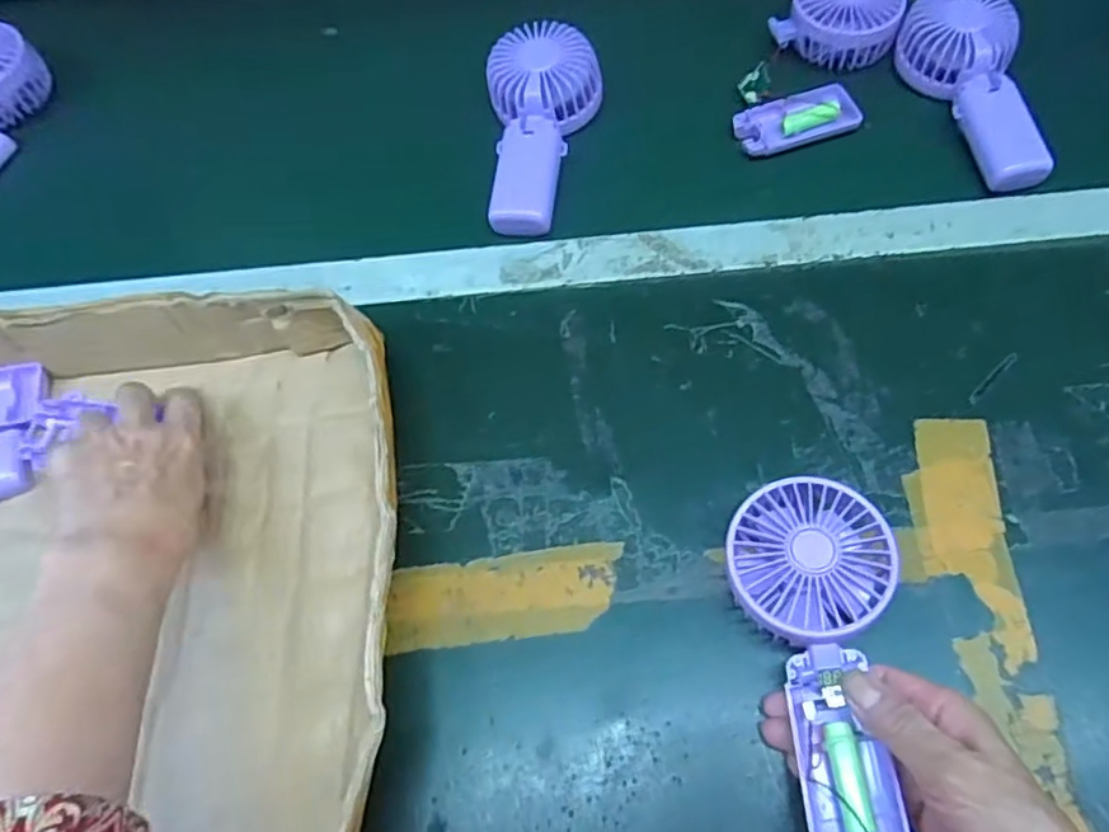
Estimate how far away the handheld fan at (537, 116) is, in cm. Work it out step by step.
Endpoints: (543, 20), (547, 235)
True span ~ 16.1 cm
Apparent span = sqrt((547 - 543)**2 + (235 - 20)**2) = 215 px
Focal length ~ 710 px
Depth = focal length * true span / apparent span = 710 * 16.1 / 215 = 53.2 cm
